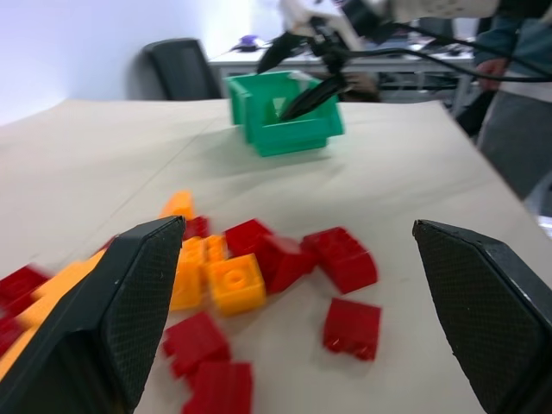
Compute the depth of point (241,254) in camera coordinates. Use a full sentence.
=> From the viewpoint of this photo, point (241,254) is 251 millimeters away.
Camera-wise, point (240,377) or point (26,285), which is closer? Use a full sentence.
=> In the depth comparison of point (240,377) and point (26,285), the closer one is point (240,377).
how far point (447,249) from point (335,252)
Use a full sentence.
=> The actual distance between point (447,249) and point (335,252) is close to 158 millimeters.
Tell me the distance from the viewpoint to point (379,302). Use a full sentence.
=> The estimated depth of point (379,302) from the camera is 238 millimeters.
